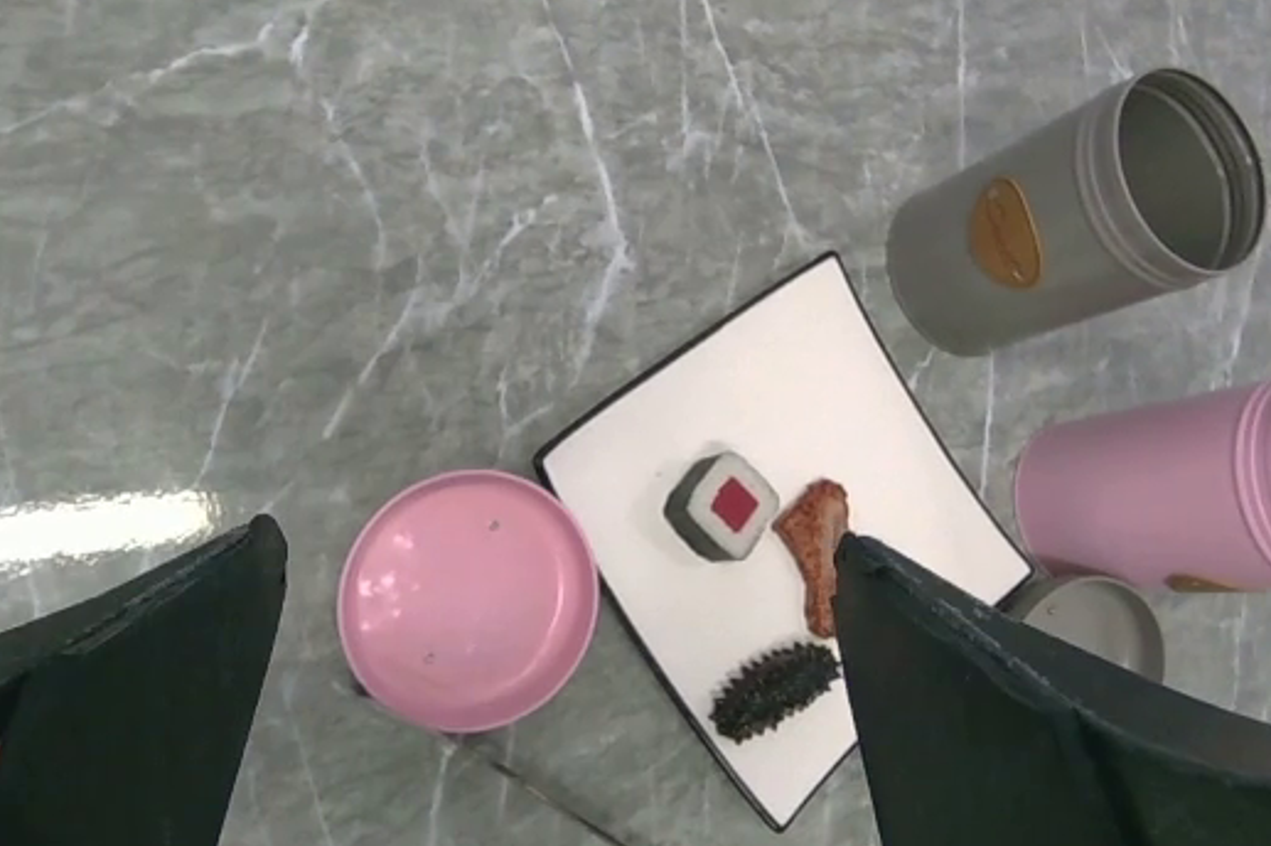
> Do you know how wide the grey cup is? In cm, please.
approx. 9.5 cm
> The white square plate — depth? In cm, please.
approx. 51.0 cm
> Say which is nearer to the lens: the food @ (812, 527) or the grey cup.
the grey cup
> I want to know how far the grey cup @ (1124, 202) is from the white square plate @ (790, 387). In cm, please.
approx. 17.6 cm
